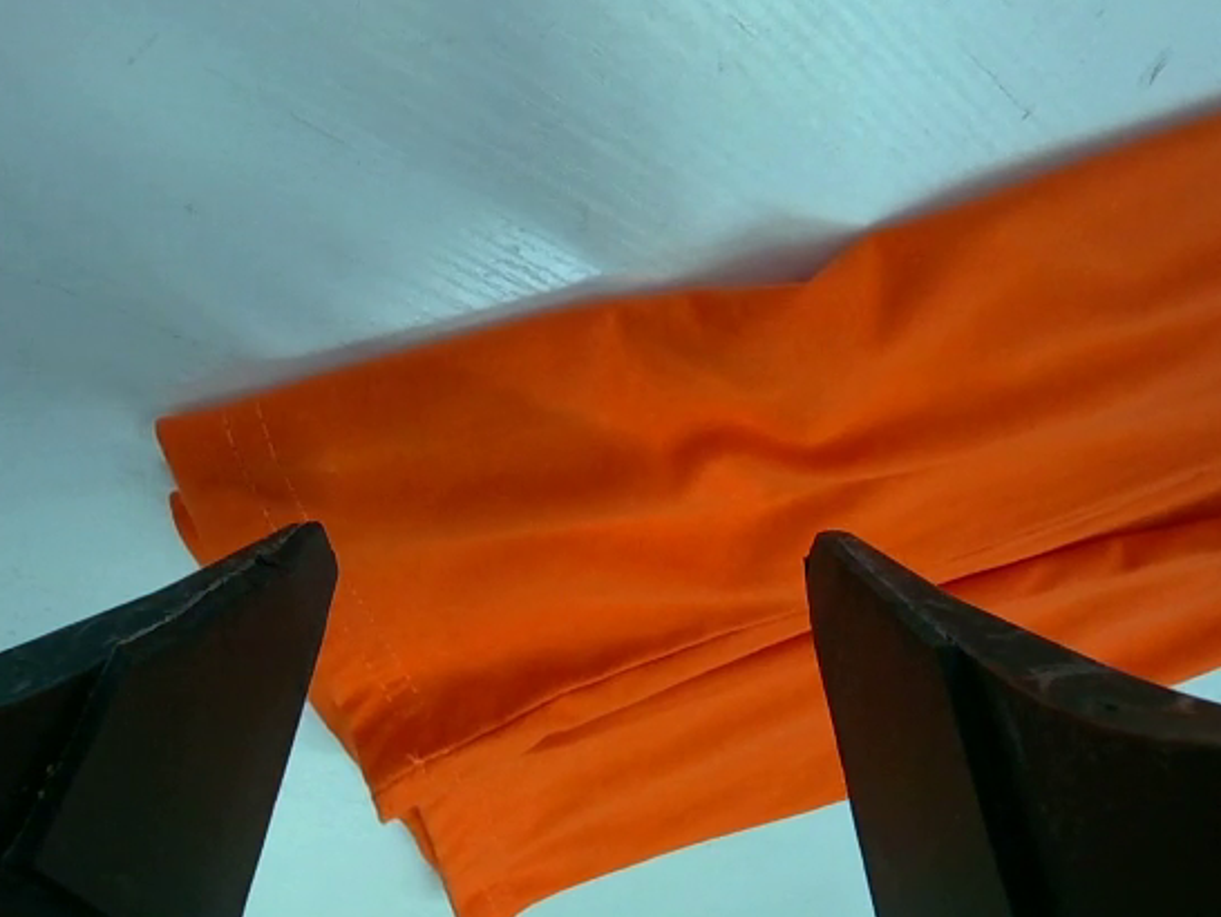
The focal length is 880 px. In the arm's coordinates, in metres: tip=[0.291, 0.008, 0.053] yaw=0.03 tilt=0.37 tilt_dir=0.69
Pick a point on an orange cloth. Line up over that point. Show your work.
Orange cloth: pixel (1052, 388)
Where the gripper would land: (524, 447)
Gap right in the image ≈ 0.120 m
Gap up in the image ≈ -0.005 m (measured in the arm's xy plane; from this camera angle, the point appears above the landing spot)
Image right, in the arm's axes = (cos(yaw), sin(yaw)) = (cos(0.03), sin(0.03)) = (1.000, 0.030)
Image up, in the arm's axes = (-sin(yaw), cos(yaw)) = (-0.030, 1.000)
Move = gap right × image right + gap up × image up = 0.120 × (1.000, 0.030) + (-0.005) × (-0.030, 1.000) = (0.120, -0.001) m
Goal = tip + move = (0.291, 0.008) + (0.120, -0.001) = (0.411, 0.007) m
Distance to move = √(0.120² + (-0.001)²) = 0.120 m
Lined up before the move (within 0.02 m)? 0.120 ≥ 0.02, so no
